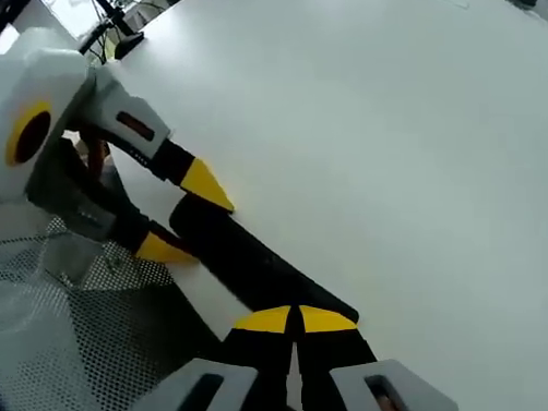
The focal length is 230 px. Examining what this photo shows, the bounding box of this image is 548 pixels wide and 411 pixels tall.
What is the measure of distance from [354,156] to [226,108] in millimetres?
133

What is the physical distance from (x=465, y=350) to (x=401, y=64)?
0.26m

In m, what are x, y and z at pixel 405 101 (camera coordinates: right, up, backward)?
(0.111, 0.090, -0.159)

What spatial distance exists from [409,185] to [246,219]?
0.12 meters

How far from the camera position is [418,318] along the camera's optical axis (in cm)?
11.3

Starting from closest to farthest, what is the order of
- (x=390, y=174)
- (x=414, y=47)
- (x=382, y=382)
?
1. (x=382, y=382)
2. (x=390, y=174)
3. (x=414, y=47)

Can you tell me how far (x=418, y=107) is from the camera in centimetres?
15.5

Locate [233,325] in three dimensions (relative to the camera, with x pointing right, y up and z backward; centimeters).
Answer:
(-3.1, -8.5, -14.6)

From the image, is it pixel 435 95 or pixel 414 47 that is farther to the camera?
pixel 414 47

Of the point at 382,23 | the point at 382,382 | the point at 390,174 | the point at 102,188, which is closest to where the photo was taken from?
the point at 382,382

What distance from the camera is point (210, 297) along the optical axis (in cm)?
15.7

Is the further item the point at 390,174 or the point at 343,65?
the point at 343,65

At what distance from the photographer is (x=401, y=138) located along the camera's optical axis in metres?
0.15

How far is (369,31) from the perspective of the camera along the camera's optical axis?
0.654 feet

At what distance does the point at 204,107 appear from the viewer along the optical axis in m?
0.22

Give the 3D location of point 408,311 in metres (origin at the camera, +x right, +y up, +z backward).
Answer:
(0.084, -0.068, -0.117)

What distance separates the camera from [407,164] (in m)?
0.14

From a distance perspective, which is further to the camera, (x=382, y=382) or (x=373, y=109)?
(x=373, y=109)

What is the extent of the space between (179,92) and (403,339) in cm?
33.4

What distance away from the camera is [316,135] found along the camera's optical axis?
173 mm

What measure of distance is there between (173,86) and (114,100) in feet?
0.64

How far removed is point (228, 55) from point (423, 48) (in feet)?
0.78

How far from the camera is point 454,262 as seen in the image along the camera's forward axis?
0.379 ft
